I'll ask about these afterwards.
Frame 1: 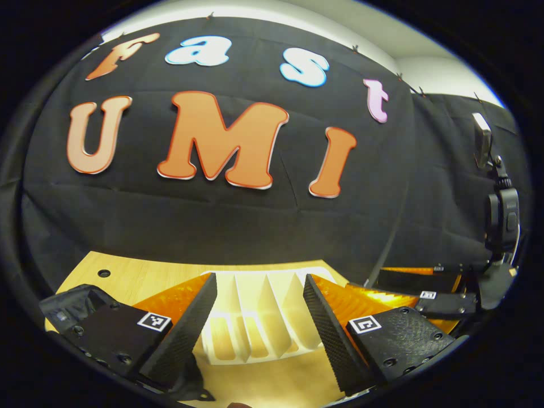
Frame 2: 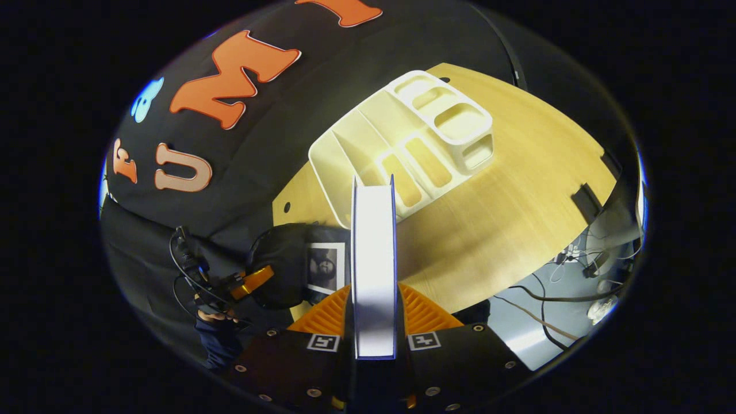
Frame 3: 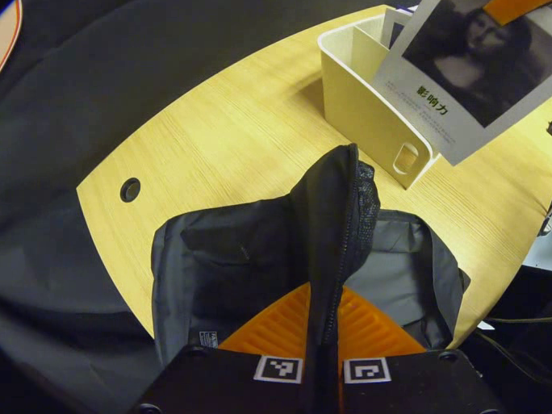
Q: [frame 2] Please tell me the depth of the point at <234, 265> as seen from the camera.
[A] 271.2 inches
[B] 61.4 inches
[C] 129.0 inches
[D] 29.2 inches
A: [D] 29.2 inches
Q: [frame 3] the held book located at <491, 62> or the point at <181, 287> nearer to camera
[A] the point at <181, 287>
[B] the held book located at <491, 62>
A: [B] the held book located at <491, 62>
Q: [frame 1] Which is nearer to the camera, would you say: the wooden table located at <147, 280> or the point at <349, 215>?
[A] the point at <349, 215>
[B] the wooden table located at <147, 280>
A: [B] the wooden table located at <147, 280>
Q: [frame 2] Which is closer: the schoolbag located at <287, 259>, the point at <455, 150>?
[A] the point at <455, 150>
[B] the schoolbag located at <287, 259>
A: [A] the point at <455, 150>
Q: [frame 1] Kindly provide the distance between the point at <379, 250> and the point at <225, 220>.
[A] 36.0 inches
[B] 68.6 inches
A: [A] 36.0 inches
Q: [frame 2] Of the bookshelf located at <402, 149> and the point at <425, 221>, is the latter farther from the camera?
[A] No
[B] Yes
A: [A] No
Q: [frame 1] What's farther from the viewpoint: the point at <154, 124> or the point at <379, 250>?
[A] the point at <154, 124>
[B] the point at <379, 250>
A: [B] the point at <379, 250>
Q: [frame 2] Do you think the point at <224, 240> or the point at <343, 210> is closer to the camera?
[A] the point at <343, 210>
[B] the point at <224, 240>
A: [A] the point at <343, 210>
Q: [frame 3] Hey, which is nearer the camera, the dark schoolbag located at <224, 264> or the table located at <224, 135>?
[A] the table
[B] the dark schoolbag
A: [B] the dark schoolbag
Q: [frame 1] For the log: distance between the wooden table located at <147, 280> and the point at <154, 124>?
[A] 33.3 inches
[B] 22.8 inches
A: [B] 22.8 inches
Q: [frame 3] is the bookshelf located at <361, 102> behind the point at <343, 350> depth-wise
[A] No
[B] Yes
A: [B] Yes
